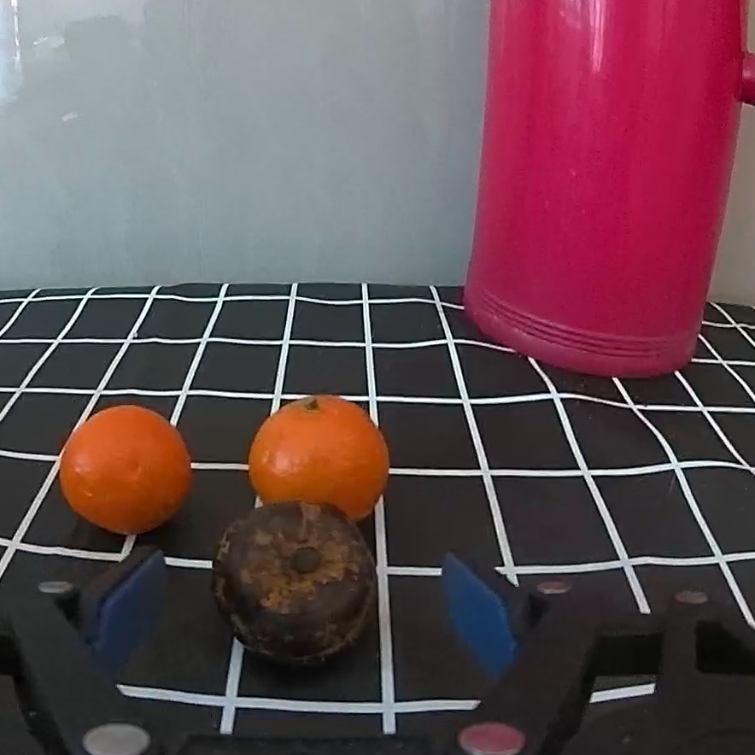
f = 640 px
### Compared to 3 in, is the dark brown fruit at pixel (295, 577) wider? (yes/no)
no

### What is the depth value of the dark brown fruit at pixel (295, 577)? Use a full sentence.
Relative to the camera, the dark brown fruit at pixel (295, 577) sits at a depth of 6 in.

